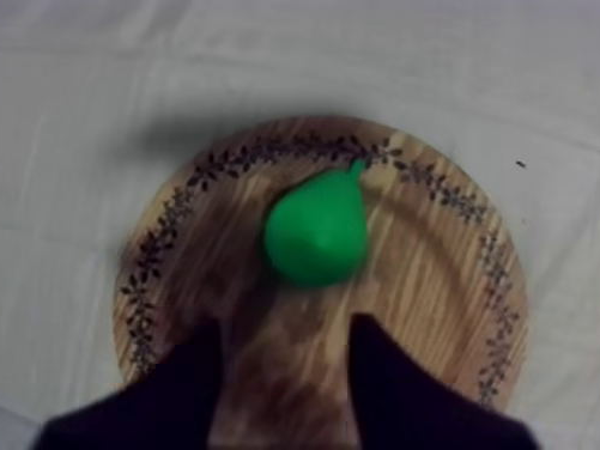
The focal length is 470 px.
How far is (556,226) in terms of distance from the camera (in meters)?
0.327

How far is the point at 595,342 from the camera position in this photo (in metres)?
0.323

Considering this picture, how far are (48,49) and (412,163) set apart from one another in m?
0.317

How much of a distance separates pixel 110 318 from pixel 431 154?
0.881 feet

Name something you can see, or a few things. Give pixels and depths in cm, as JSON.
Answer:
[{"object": "green toy pear", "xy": [315, 227], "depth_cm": 28.0}]

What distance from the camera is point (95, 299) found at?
33.4cm

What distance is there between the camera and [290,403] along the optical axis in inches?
12.84

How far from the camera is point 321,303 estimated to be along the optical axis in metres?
0.328

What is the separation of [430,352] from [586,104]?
9.59 inches

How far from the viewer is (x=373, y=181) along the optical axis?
325 mm

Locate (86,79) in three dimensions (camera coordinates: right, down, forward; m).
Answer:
(-0.174, -0.119, 0.339)

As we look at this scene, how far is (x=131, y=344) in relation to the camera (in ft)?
1.059

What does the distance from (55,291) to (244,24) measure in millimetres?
259

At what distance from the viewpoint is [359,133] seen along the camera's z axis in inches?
12.71

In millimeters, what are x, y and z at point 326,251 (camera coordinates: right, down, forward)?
(16, 16, 282)
